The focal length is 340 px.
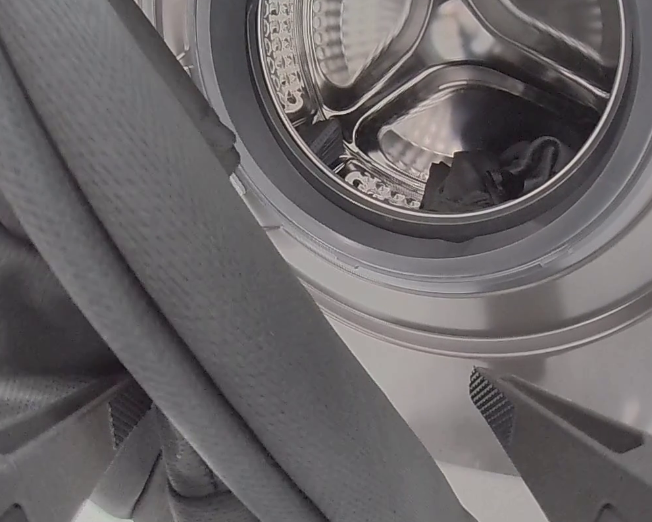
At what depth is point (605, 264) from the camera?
17.7cm

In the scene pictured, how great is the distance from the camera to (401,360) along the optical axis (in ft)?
1.045

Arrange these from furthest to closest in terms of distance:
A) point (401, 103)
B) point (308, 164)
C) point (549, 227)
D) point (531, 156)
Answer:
point (401, 103), point (308, 164), point (531, 156), point (549, 227)

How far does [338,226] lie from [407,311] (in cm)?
9.2

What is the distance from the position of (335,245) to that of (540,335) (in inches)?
6.78

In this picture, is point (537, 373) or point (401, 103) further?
point (401, 103)

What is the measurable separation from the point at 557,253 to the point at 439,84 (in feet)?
1.070

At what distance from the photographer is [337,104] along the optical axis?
0.517 m

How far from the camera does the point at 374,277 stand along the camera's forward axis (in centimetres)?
28.3

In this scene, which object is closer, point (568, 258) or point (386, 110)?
point (568, 258)

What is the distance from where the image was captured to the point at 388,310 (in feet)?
0.976

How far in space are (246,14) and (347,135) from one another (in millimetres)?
314

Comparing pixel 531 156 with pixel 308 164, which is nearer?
pixel 531 156

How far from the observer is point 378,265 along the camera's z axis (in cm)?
27.0

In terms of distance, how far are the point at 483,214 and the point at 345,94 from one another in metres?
0.336

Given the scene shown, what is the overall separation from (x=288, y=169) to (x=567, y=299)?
0.250 meters

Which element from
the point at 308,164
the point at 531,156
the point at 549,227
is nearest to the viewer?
the point at 549,227

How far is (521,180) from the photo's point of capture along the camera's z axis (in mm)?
253

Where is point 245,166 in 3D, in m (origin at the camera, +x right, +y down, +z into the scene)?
(-0.070, -0.081, 0.283)

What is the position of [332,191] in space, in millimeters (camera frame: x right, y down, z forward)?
(7, -66, 325)

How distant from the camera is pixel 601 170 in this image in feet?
0.509

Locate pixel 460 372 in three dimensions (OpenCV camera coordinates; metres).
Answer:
(0.116, 0.099, 0.287)

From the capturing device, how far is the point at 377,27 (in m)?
0.403
